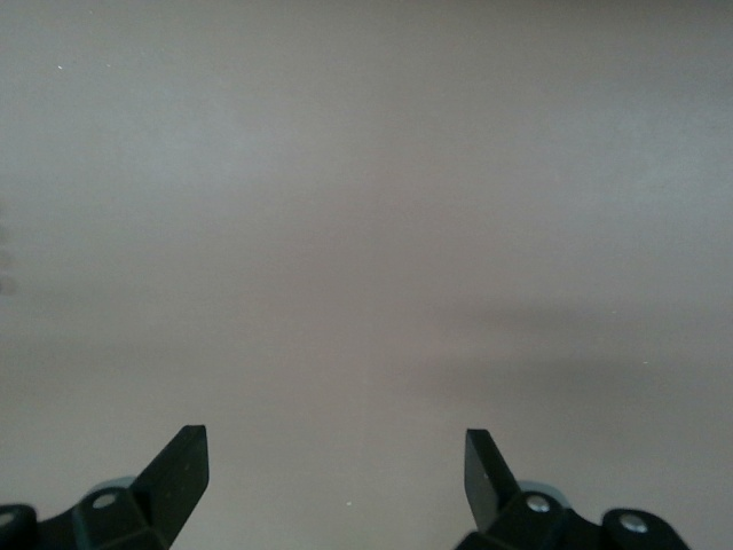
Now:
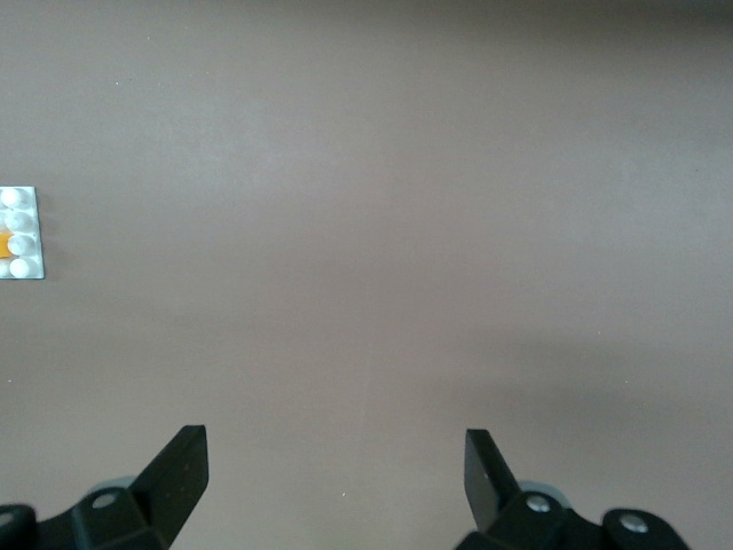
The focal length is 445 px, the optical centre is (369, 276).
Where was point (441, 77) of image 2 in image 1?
[426, 38]
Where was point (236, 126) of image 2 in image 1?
[200, 109]
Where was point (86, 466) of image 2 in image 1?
[67, 493]
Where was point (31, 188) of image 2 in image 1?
out of view
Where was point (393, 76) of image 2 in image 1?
[372, 40]
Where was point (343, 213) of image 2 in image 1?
[326, 199]
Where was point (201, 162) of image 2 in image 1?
[163, 151]
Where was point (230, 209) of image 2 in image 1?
[201, 202]
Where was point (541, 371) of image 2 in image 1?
[553, 357]
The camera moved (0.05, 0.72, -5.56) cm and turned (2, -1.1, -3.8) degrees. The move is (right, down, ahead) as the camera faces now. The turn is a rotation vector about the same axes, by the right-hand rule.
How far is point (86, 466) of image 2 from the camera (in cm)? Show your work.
Same point in image 1: (67, 493)
Lens distortion: small
Without the rotation = (67, 493) rotated by (-2, 1.1, 3.8) degrees = (60, 489)
Shift in x = 60 - 86 = -26 px
Pixels from centre = 60 - 369 = -309 px
Depth = (focal length * move right - pixels from centre * move ahead) / shift = (445 * 0.05 - (-309) * (-5.56)) / (-26) = (22.25 - 1718.04) / (-26) = -1695.79 / (-26) = 65.2 cm
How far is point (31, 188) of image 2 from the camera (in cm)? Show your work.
Same point in image 1: out of view, so can't triangulate
Depth by eye ~ 61.0 cm
